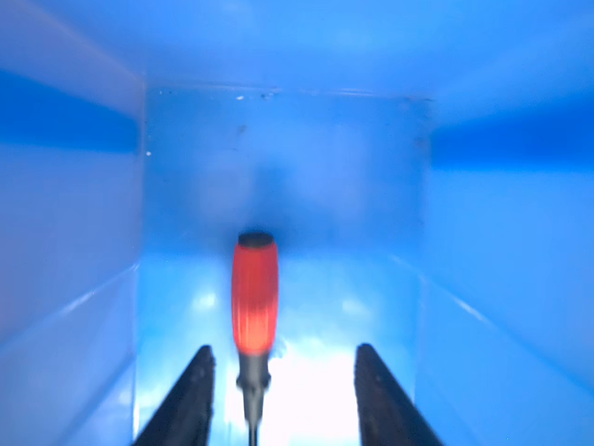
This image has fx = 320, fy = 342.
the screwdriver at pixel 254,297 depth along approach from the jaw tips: 3 centimetres
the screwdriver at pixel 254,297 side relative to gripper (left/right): left
